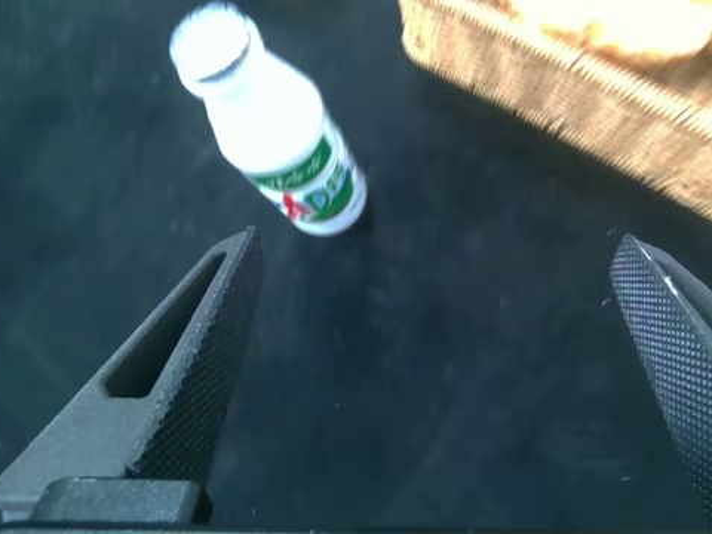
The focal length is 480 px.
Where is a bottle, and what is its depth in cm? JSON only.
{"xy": [272, 137], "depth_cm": 20.8}
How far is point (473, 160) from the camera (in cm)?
30.3
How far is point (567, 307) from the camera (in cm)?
26.9
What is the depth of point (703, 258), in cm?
26.4
